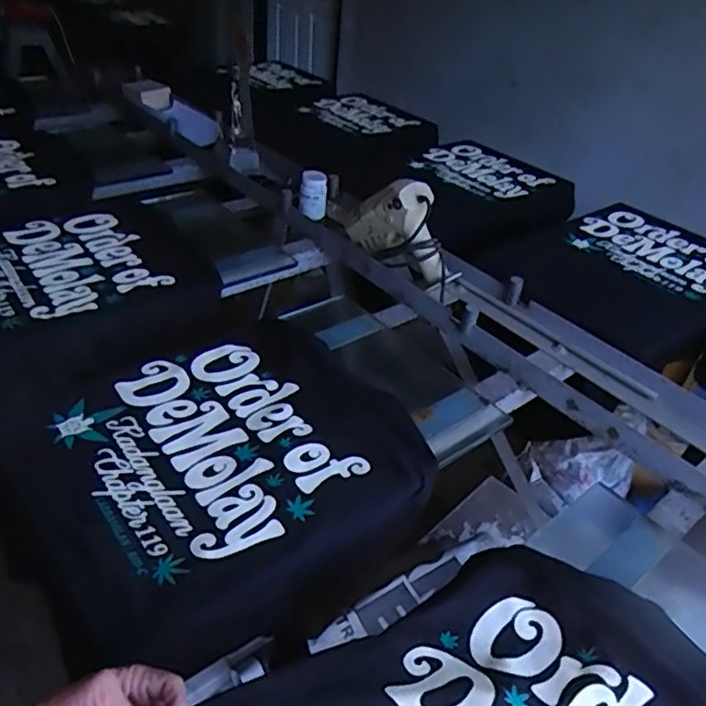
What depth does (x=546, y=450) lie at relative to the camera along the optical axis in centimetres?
169.5

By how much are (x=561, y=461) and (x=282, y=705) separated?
4.433 feet

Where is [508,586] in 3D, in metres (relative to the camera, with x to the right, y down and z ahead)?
(0.170, 0.257, 0.667)

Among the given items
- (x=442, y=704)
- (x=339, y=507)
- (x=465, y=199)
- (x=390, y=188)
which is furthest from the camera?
(x=465, y=199)

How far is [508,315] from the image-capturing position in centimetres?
117.8

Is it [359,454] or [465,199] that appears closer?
[359,454]

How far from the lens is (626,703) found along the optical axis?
0.565 meters

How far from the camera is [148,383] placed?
0.913 meters

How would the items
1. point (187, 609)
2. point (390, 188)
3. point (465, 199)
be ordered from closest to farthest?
point (187, 609)
point (390, 188)
point (465, 199)

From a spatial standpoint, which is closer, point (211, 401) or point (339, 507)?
point (339, 507)

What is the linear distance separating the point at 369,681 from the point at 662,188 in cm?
241.7

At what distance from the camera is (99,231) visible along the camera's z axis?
1333 mm

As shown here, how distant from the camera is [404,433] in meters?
0.858

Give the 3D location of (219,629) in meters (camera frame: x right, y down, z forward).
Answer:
(-0.141, 0.291, 0.638)

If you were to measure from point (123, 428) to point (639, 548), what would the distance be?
685 millimetres

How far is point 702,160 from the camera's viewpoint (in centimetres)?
231.3

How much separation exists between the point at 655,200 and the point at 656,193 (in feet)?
0.096

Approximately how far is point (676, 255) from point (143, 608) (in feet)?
4.624

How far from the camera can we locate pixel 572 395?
946 mm

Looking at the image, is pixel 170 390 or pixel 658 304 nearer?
pixel 170 390

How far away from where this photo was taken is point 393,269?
1250 mm

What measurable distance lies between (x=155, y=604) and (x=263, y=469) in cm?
20.7

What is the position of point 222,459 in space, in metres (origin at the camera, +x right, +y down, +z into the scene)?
(-0.170, 0.139, 0.792)
